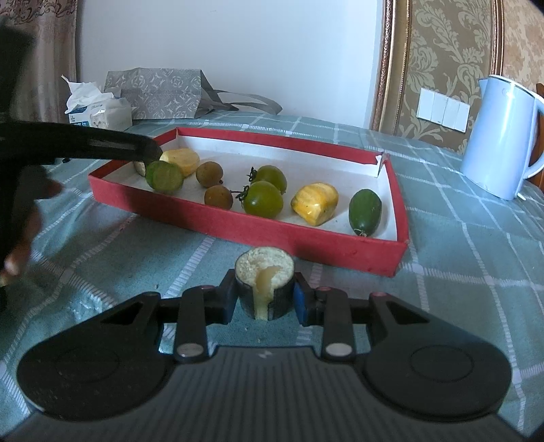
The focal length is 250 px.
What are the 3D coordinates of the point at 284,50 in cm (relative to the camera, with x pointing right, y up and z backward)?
(6.3, 51.2, -66.7)

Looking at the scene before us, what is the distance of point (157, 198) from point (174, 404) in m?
0.192

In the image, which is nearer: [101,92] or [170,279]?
[170,279]

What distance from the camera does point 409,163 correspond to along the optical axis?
405 millimetres

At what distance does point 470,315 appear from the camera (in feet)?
0.462

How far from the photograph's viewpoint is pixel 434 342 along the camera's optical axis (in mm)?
51

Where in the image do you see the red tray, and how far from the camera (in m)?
(238, 228), 0.195 m

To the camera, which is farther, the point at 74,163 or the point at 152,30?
the point at 152,30

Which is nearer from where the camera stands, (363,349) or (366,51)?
(363,349)

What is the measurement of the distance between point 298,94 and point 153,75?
443mm

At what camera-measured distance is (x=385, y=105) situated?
59.0 centimetres

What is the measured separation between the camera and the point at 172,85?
19.85 inches

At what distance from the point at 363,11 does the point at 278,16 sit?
0.870 ft

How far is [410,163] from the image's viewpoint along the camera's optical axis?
1.328ft

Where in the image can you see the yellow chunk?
(182, 160)

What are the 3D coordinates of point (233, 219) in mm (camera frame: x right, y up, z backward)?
(-23, -2, -190)

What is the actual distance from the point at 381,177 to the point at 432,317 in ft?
0.885

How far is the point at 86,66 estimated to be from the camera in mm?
812

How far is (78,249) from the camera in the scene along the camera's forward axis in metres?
0.183
